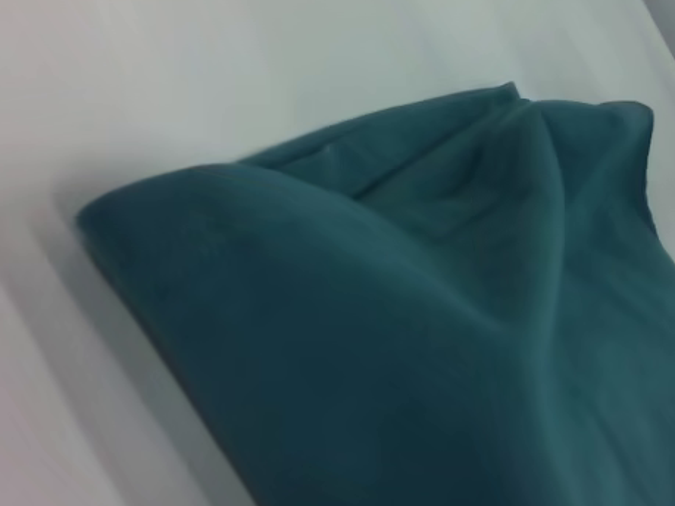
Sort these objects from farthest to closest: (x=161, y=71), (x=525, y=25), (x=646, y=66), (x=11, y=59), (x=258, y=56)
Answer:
1. (x=646, y=66)
2. (x=525, y=25)
3. (x=258, y=56)
4. (x=161, y=71)
5. (x=11, y=59)

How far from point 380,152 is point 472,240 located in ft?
0.136

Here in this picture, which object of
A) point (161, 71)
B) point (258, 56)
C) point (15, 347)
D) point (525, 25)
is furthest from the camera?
point (525, 25)

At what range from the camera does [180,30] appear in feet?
0.802

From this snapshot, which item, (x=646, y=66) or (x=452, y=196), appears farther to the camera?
(x=646, y=66)

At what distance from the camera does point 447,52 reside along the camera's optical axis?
1.234 feet

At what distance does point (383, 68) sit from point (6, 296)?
0.191 meters

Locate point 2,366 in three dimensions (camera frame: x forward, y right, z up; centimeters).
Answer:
(16.1, -5.9, -2.0)

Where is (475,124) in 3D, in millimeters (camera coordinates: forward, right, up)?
(326, 51, 47)

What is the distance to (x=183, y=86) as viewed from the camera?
234mm

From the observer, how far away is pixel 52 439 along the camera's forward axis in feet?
0.534

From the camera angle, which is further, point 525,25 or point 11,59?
point 525,25

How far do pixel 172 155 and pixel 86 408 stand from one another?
72 millimetres

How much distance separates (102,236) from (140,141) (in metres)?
0.031

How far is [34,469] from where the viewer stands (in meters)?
0.158

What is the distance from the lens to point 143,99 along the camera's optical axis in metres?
0.220

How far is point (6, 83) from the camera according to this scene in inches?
7.51

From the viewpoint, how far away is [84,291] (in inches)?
7.17

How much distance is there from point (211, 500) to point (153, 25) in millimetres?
124

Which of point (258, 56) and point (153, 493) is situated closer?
point (153, 493)

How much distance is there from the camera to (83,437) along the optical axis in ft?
0.549

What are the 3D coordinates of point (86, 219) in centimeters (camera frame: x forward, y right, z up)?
(19.0, -5.3, 0.7)
